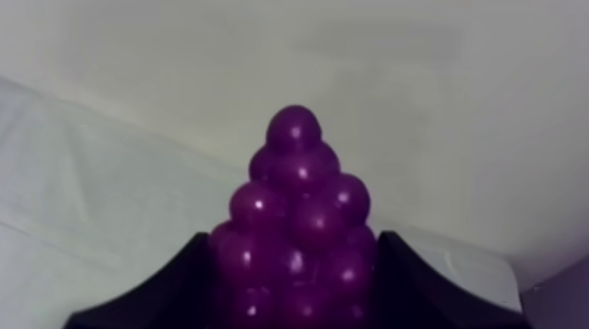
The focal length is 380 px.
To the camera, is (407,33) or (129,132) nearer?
(407,33)

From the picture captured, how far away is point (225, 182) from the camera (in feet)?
1.653

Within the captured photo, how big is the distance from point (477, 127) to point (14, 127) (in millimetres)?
613

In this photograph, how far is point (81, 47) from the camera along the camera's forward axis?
0.399m

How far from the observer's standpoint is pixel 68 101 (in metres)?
0.456

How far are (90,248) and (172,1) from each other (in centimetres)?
28.4

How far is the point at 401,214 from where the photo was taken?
584 millimetres

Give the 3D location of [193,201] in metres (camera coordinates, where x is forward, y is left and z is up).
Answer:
(0.467, 0.128, -0.047)

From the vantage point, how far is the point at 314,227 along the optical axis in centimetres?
10.7

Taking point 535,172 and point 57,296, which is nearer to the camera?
point 57,296

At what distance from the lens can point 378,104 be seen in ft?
1.445

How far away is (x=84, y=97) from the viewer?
0.452 m

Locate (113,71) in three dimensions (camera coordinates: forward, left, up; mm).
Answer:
(423, 225, 115)

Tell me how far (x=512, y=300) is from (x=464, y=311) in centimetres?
69.9

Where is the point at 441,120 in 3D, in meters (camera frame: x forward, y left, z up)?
(0.449, -0.184, 0.056)

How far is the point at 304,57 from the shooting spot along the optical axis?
402mm

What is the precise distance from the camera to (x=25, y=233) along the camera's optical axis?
0.343 metres

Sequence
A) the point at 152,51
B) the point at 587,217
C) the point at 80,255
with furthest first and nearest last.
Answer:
the point at 587,217
the point at 152,51
the point at 80,255

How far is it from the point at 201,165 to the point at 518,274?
0.736m

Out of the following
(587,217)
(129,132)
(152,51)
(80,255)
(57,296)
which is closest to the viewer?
(57,296)

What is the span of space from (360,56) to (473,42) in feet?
0.422

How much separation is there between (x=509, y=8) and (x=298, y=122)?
34.5 cm

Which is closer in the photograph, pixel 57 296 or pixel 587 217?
pixel 57 296
